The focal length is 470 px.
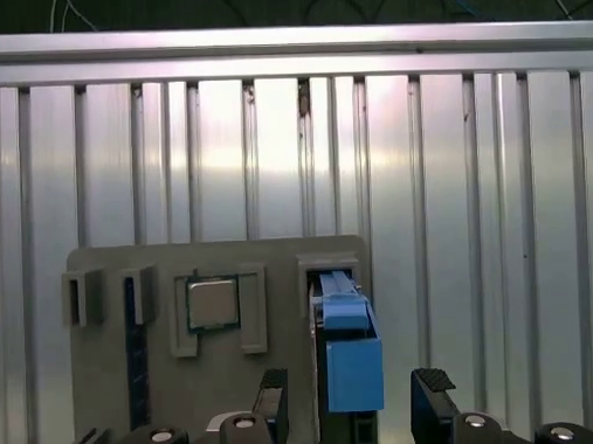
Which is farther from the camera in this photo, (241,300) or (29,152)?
(29,152)

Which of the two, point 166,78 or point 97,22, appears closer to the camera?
point 166,78

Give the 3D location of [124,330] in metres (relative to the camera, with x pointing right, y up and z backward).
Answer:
(-0.118, -0.074, -0.327)

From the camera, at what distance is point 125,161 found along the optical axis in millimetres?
336

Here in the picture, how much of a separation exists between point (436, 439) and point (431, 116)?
0.258 meters

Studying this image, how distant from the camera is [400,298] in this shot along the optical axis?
331mm

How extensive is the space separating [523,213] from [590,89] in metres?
0.105

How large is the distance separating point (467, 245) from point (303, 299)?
130 millimetres

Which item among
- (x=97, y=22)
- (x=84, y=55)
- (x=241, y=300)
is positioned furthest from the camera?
(x=97, y=22)

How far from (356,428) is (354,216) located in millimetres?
177

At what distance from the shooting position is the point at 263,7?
1.164m

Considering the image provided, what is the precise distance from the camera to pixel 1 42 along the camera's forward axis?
336 mm

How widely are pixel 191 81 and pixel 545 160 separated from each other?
265 mm

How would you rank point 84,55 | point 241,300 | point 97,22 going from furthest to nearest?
point 97,22, point 84,55, point 241,300

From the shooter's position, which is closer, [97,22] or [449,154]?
[449,154]

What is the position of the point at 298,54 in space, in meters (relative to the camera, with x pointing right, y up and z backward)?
(0.002, 0.123, -0.338)

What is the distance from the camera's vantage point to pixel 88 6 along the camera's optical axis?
3.885ft

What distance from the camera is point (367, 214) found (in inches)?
13.13

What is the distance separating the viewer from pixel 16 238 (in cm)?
33.9

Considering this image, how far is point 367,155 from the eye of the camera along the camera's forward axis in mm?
332

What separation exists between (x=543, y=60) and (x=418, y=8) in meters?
0.945

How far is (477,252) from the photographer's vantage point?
33.2 cm

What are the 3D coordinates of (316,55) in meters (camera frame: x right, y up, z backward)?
(0.015, 0.122, -0.336)
